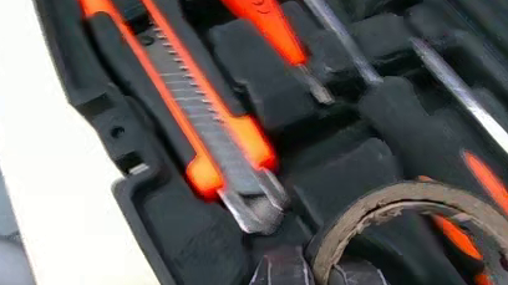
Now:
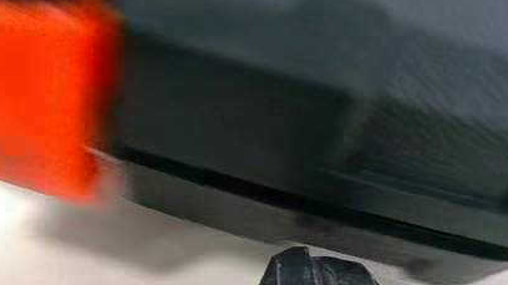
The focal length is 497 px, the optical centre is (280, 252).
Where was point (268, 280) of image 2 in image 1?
on the gripper
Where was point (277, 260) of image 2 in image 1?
on the gripper
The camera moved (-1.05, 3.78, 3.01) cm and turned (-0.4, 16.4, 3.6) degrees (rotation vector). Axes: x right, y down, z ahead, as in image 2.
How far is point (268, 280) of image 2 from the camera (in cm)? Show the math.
In image 1: it moves with the camera, so can't triangulate
Estimated depth ≈ 7.9 cm
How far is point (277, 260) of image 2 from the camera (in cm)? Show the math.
In image 1: it moves with the camera, so can't triangulate
Estimated depth ≈ 8.3 cm
